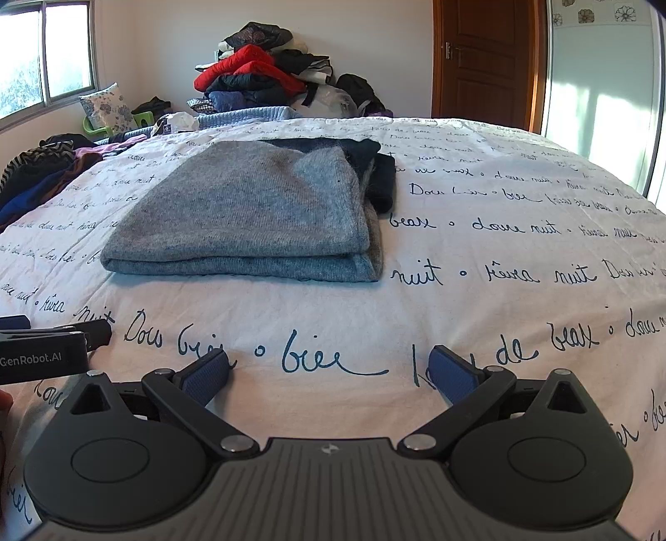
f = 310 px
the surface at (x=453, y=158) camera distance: 15.4 inches.
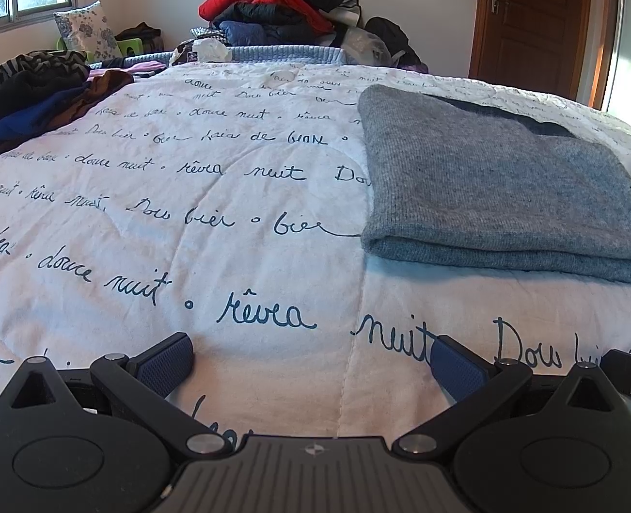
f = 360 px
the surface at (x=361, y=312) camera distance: 6.2 inches.
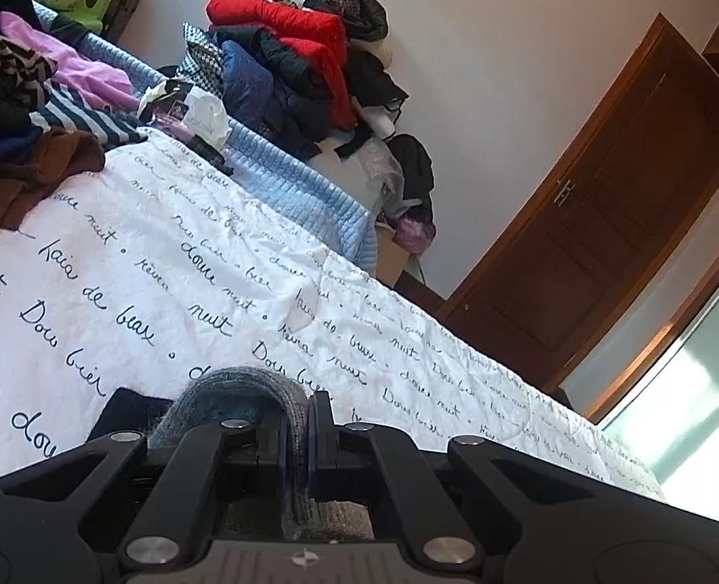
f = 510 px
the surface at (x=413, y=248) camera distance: 89.6 inches.
